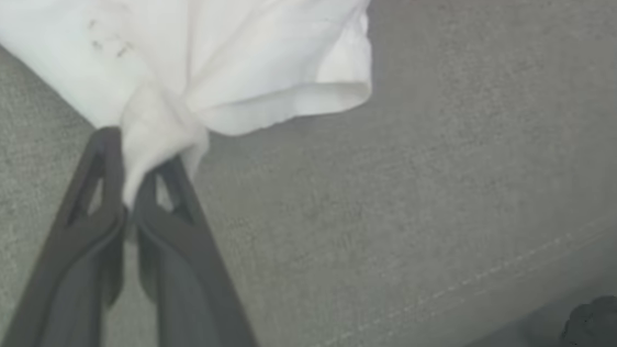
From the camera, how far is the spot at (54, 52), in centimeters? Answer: 13.6 cm
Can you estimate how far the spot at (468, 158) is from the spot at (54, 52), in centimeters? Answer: 15.4 cm
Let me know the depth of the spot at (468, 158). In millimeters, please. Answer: 221 mm
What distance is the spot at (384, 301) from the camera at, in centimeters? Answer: 19.8 cm
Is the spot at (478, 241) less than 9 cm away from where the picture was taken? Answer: no
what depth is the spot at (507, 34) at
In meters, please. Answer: 0.238 m
